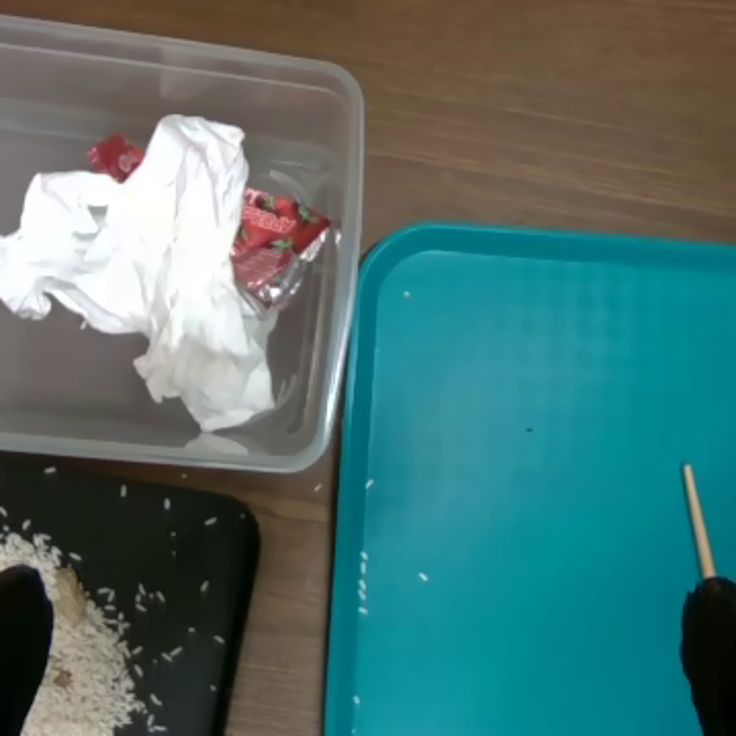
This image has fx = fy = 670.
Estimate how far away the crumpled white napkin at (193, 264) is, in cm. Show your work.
Real span ≈ 13.6 cm
Edges: (55, 174), (275, 317)
Apparent span = √((275 − 55)² + (317 − 174)²) = 262 px
Depth = focal length × real span / apparent span = 670 × 13.6 / 262 = 34.8 cm
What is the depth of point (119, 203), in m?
0.34
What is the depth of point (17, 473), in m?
0.37
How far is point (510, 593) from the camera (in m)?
0.39
